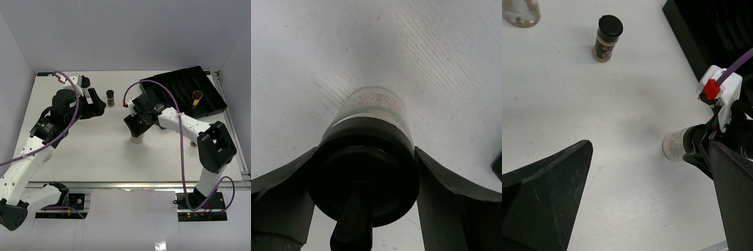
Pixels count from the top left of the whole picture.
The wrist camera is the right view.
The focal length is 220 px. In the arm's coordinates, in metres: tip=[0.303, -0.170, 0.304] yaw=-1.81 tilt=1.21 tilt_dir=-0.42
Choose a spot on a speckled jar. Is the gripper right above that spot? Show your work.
Speckled jar: pixel (519, 10)
Spot straight below the gripper: (590, 168)
Offset right in the picture ≈ -0.147 m
Offset up in the picture ≈ 0.250 m
Picture right, in the arm's axes = (cos(yaw), sin(yaw)) = (cos(-1.81), sin(-1.81)) = (-0.237, -0.972)
Picture up, in the arm's axes = (-sin(yaw), cos(yaw)) = (0.972, -0.237)
Move = offset right × picture right + offset up × picture up = -0.147 × (-0.237, -0.972) + 0.250 × (0.972, -0.237) = (0.278, 0.084) m
New position = tip + move = (0.303, -0.170) + (0.278, 0.084) = (0.581, -0.086) m
Distance to move = √(0.278² + 0.084²) = 0.290 m
Lined up (within 0.02 m)? 0.290 ≥ 0.02, so no
